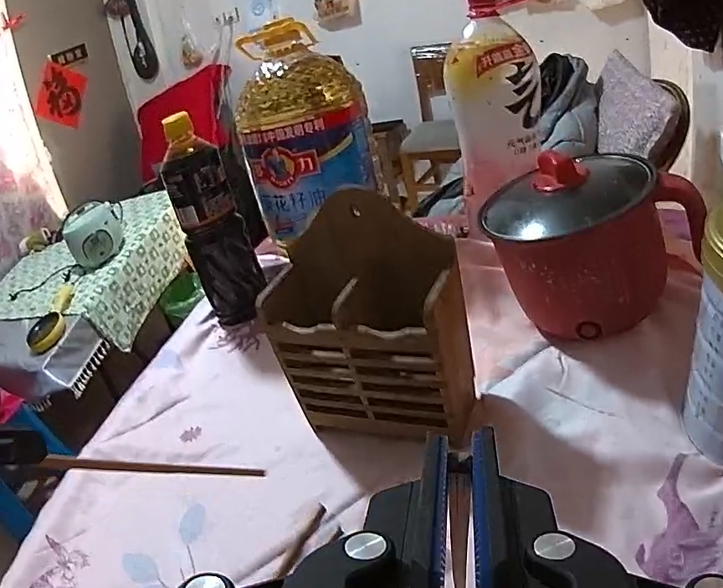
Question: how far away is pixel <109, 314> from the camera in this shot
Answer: 161cm

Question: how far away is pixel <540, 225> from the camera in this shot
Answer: 40cm

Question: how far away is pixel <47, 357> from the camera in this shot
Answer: 139cm

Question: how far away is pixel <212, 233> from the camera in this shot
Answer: 60cm

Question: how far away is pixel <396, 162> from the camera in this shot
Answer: 253cm

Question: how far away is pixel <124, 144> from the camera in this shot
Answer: 292cm

